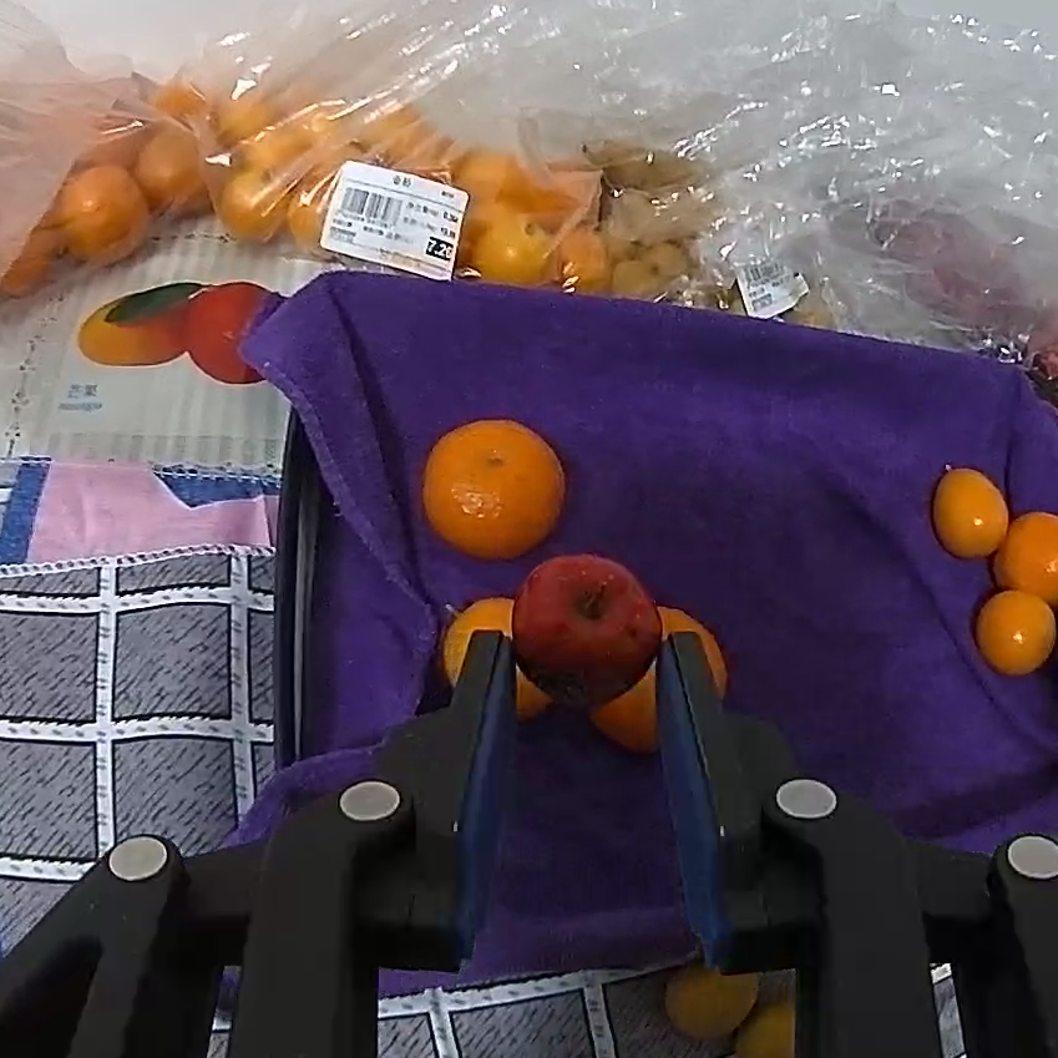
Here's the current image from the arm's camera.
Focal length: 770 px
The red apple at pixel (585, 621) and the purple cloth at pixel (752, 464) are 7.2 inches apart.
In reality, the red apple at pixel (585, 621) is 1.0 inches wide.
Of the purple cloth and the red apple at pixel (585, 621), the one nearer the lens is the red apple.
